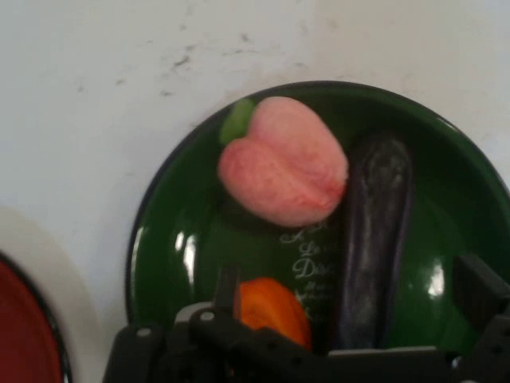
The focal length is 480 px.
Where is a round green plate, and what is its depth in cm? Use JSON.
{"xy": [192, 229], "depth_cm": 31.1}
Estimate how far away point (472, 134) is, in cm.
30.7
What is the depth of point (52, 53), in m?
0.367
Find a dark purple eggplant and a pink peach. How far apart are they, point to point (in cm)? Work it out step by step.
Dark purple eggplant: at (379, 183), depth ≈ 26.9 cm
Pink peach: at (284, 171), depth ≈ 25.7 cm
Gap across the image ≈ 5.4 cm
Depth gap = 26.9 - 25.7 = 1.2 cm
Total distance = √(gap across the image² + depth gap²) = √(5.4² + 1.2²) = 5.5 cm
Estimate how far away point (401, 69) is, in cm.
32.4
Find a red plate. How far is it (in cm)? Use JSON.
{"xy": [29, 345], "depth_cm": 30.9}
